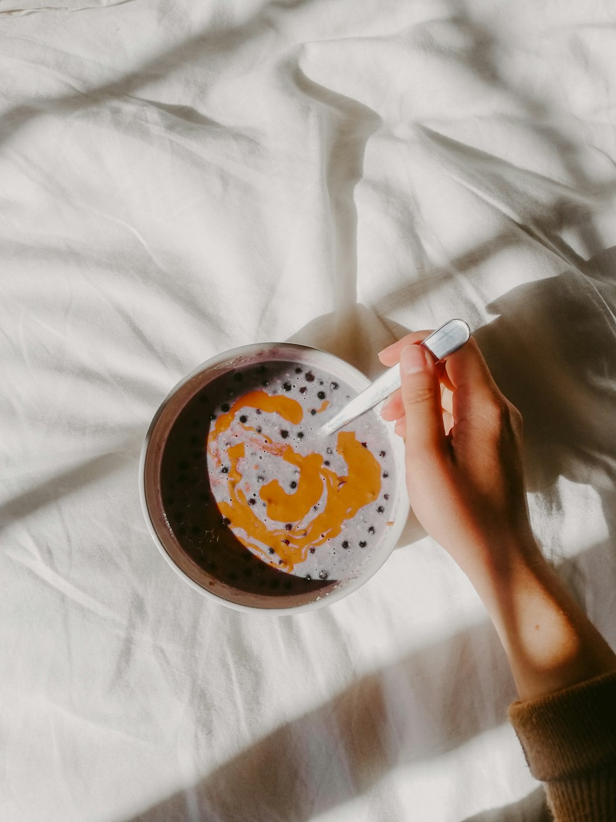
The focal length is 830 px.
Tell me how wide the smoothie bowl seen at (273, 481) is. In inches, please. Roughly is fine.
My estimate is 6 in.
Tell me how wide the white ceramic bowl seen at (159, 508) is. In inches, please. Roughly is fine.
My estimate is 6 in.
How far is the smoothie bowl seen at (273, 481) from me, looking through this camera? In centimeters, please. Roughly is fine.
Approximately 44 cm.
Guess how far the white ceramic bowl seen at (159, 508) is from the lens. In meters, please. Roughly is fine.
The depth is 0.44 m.
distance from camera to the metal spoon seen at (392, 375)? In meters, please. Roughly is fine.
Maybe 0.43 m.
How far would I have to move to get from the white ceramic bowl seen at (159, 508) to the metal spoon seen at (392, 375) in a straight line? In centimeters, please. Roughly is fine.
About 14 cm.
